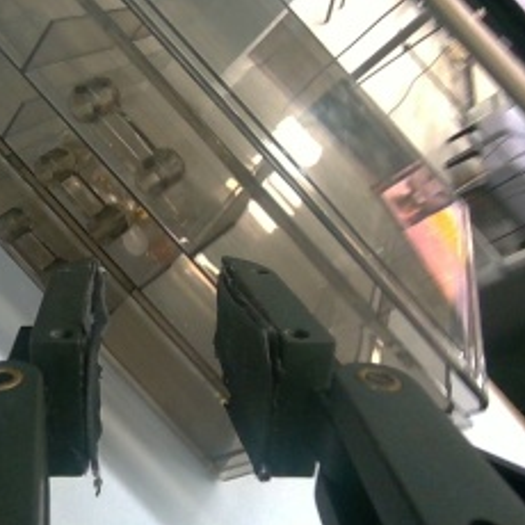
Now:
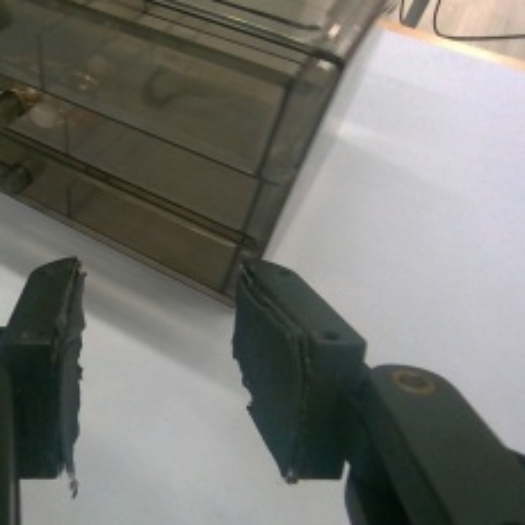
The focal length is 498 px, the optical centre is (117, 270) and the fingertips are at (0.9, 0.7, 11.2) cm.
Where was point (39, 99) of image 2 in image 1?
[137, 218]
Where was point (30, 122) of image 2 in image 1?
[122, 246]
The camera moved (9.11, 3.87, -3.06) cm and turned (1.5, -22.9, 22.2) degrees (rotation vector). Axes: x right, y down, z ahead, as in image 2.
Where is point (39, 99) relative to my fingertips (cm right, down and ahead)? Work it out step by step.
In image 1: (137, 218)
Lens distortion: small
Without the rotation = (137, 218) rotated by (-1.5, 22.9, -22.2) degrees = (324, 182)
Shift in x = 324 − 39 = 285 px
Pixels from centre = 324 − 117 = 207 px
Depth = (focal length × move right − pixels from centre × move ahead) / shift = (498 × 9.11 − 207 × (-3.06)) / 285 = (4536.78 − (-633.42)) / 285 = 5170.2 / 285 = 18.1 cm
Right of the camera = (x − centre x) × depth / focal length = (39 − 117) × 18.1 / 498 = -2.8 cm
Down from the camera = (y − centre y) × depth / focal length = (99 − 270) × 18.1 / 498 = -6.2 cm
Offset = (right, down, depth) − fingertips = (-2.8, -6.2, 18.1) − (0.9, 0.7, 11.2) = (-3.7, -6.9, 6.9) cm
Between the fingers? no
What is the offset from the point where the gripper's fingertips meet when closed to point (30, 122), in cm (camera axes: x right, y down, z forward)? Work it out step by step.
In image 1: (122, 246)
Lens distortion: small
Without the rotation = (122, 246) rotated by (-1.5, 22.9, -22.2) degrees = (320, 217)
Shift in x = 320 − 30 = 290 px
Pixels from centre = 320 − 117 = 203 px
Depth = (focal length × move right − pixels from centre × move ahead) / shift = (498 × 9.11 − 203 × (-3.06)) / 290 = (4536.78 − (-621.18)) / 290 = 5157.96 / 290 = 17.8 cm
Right of the camera = (x − centre x) × depth / focal length = (30 − 117) × 17.8 / 498 = -3.1 cm
Down from the camera = (y − centre y) × depth / focal length = (122 − 270) × 17.8 / 498 = -5.3 cm
Offset = (right, down, depth) − fingertips = (-3.1, -5.3, 17.8) − (0.9, 0.7, 11.2) = (-4.0, -6.0, 6.6) cm
Between the fingers? no
